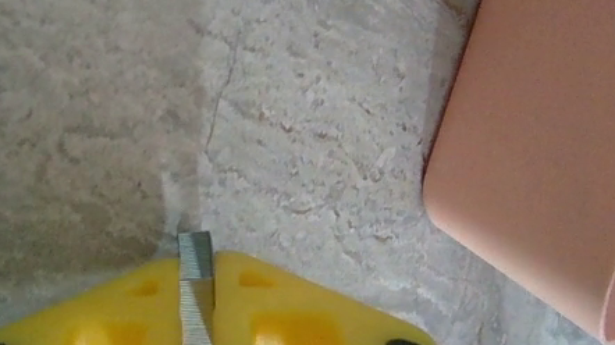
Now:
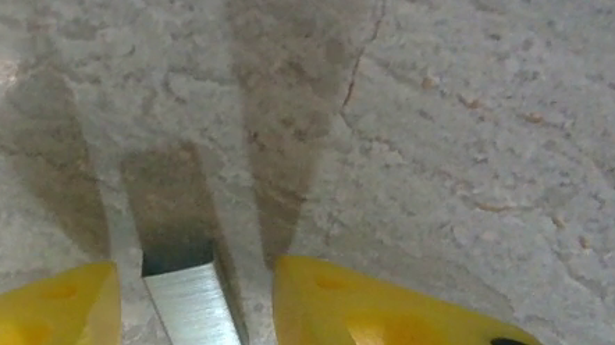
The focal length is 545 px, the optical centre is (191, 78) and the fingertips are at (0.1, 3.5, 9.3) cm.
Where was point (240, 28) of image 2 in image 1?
[129, 82]
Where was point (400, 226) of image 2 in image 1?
[245, 243]
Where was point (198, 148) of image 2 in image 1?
[88, 207]
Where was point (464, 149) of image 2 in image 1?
[284, 166]
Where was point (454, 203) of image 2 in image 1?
[279, 214]
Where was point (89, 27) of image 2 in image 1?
out of view
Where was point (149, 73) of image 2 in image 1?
[45, 135]
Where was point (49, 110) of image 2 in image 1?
out of view
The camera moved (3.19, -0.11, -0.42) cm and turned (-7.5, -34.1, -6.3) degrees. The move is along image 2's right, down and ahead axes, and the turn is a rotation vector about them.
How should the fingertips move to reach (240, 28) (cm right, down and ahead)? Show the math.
In image 1: (129, 82)
Lens distortion: small
Without the rotation = (129, 82) rotated by (7.5, 34.1, 6.3) degrees = (481, 16)
Shift in x = 481 - 240 = 241 px
Pixels from centre = 481 - 191 = 290 px
Depth = (focal length * move right - pixels from centre * move ahead) / shift = (545 * 3.19 - 290 * (-0.42)) / 241 = (1738.55 - (-121.8)) / 241 = 1860.35 / 241 = 7.7 cm
Right of the camera = (x - centre x) * depth / focal length = (240 - 191) * 7.7 / 545 = 0.7 cm
Down from the camera = (y - centre y) * depth / focal length = (28 - 78) * 7.7 / 545 = -0.7 cm
From the fingertips = (right, down, depth) - fingertips = (0.7, -0.7, 7.7) - (0.1, 3.5, 9.3) = (0.6, -4.2, -1.6) cm
Would closing now pinch that exact spot? no
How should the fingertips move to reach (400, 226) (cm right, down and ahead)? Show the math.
In image 1: (245, 243)
Lens distortion: small
Without the rotation = (245, 243) rotated by (7.5, 34.1, 6.3) degrees = (611, 227)
Shift in x = 611 - 400 = 211 px
Pixels from centre = 611 - 191 = 420 px
Depth = (focal length * move right - pixels from centre * move ahead) / shift = (545 * 3.19 - 420 * (-0.42)) / 211 = (1738.55 - (-176.4)) / 211 = 1914.95 / 211 = 9.1 cm
Right of the camera = (x - centre x) * depth / focal length = (400 - 191) * 9.1 / 545 = 3.5 cm
Down from the camera = (y - centre y) * depth / focal length = (226 - 78) * 9.1 / 545 = 2.5 cm
From the fingertips = (right, down, depth) - fingertips = (3.5, 2.5, 9.1) - (0.1, 3.5, 9.3) = (3.4, -1.0, -0.2) cm
Would closing now pinch that exact spot? maybe
